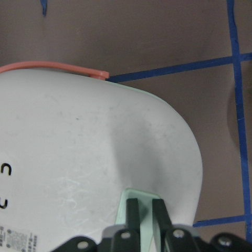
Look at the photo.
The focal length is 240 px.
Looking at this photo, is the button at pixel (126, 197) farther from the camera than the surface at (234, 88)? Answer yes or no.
no
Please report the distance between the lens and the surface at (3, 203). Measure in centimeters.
17.7
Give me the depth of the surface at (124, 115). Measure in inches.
6.6
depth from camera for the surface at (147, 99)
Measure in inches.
6.8
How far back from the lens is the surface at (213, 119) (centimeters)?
34.7
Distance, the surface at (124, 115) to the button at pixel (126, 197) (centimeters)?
5.6
